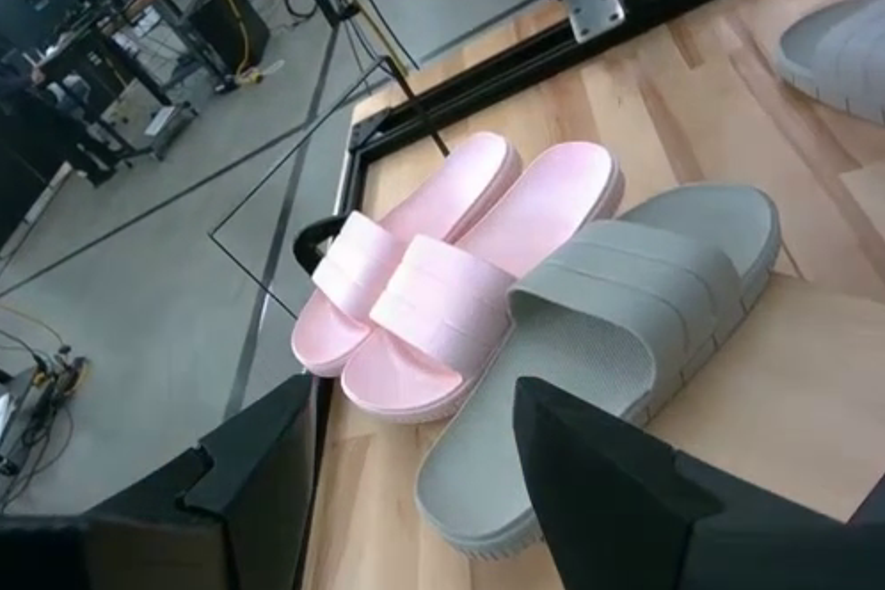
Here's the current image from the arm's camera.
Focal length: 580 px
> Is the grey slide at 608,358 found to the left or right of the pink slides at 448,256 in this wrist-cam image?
Right
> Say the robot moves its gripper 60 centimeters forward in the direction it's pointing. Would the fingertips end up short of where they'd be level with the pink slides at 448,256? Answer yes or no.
No
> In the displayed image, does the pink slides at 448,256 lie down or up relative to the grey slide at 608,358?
Up
